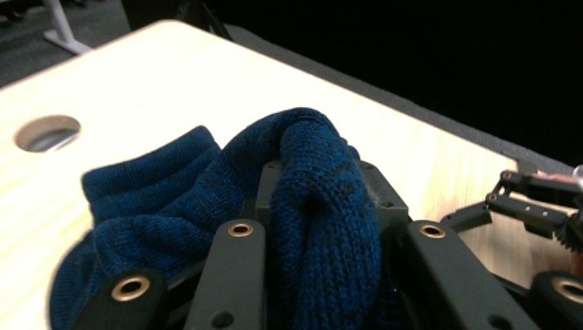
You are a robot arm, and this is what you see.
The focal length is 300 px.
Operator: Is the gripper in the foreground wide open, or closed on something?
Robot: Closed on something
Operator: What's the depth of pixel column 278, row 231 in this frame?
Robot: The camera depth at pixel column 278, row 231 is 7.8 cm.
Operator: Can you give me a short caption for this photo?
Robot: Robot gripper holding blue knitted fabric over a table
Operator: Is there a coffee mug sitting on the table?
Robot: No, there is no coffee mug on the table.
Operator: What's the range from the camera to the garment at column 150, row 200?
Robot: From where the picture was taken, the garment at column 150, row 200 is about 18.2 cm away.
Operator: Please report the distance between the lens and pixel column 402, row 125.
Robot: The distance from the camera to pixel column 402, row 125 is 35.8 cm.
